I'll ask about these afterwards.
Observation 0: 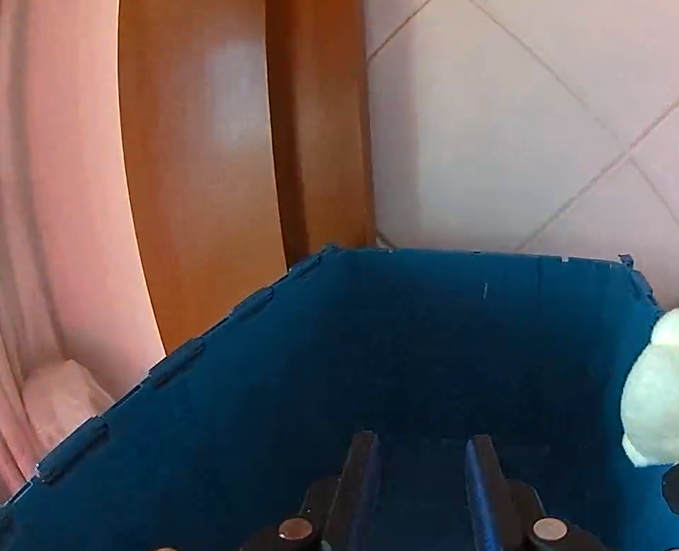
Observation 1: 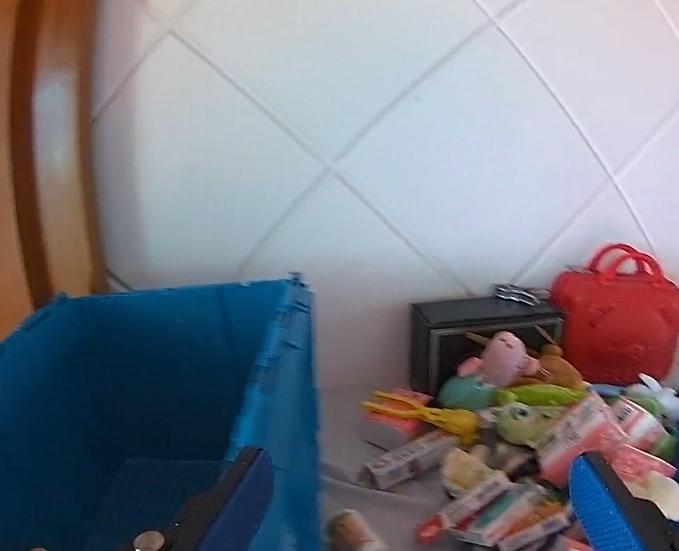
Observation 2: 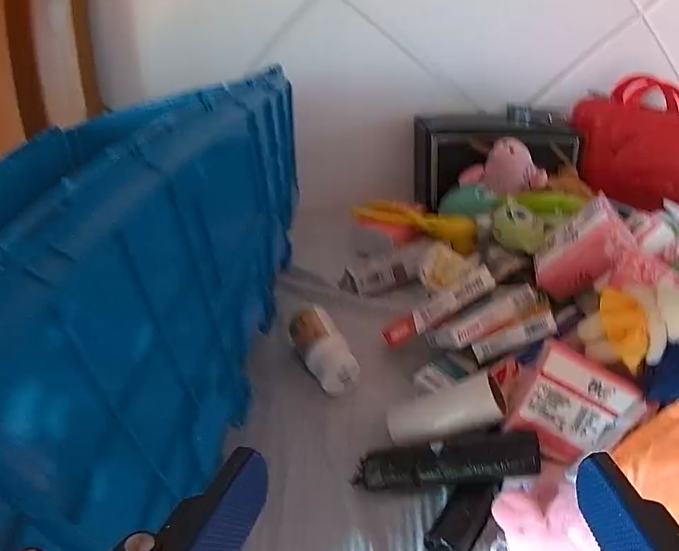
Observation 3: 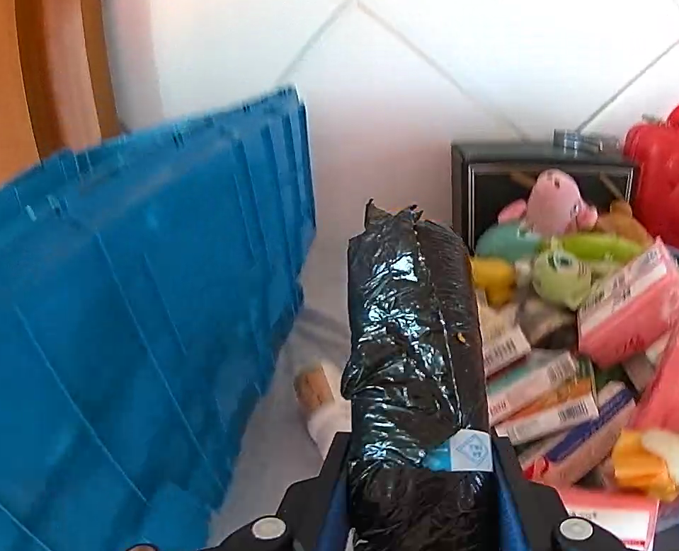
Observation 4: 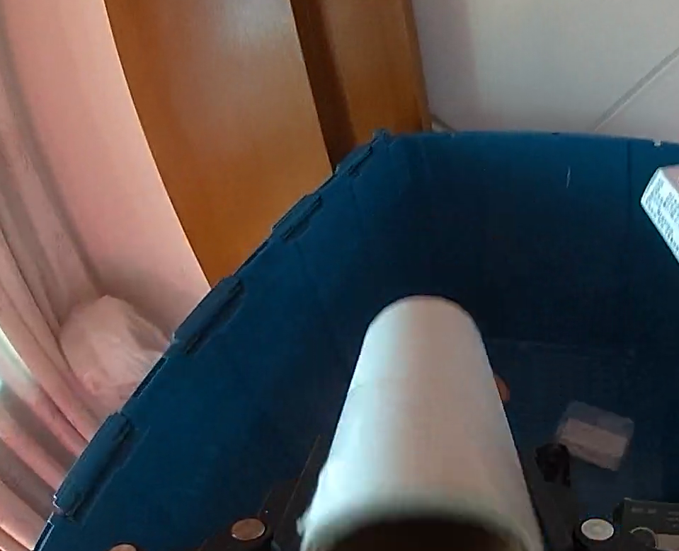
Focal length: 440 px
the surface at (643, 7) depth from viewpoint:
414 millimeters
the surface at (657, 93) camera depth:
473 millimeters
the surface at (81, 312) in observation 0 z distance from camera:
734 millimeters
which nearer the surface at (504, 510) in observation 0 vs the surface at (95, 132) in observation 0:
the surface at (504, 510) in observation 0
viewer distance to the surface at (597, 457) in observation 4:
375 millimeters
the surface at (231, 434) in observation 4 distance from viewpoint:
269 millimeters
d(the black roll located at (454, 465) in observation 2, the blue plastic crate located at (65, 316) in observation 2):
303 millimeters
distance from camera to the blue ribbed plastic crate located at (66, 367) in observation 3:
164 millimeters
